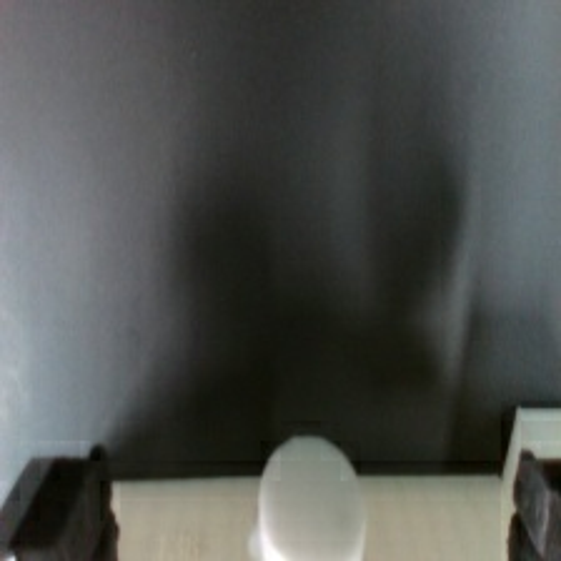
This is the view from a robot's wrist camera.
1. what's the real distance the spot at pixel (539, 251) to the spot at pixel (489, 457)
1.5 inches
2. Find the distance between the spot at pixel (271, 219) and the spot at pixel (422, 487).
2.5 inches
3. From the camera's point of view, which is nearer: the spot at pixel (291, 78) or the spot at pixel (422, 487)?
the spot at pixel (291, 78)
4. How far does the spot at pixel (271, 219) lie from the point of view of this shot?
3.6 inches
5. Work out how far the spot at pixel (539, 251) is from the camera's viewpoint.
3.8 inches
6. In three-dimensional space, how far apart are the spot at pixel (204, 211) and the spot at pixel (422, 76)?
2.0 inches
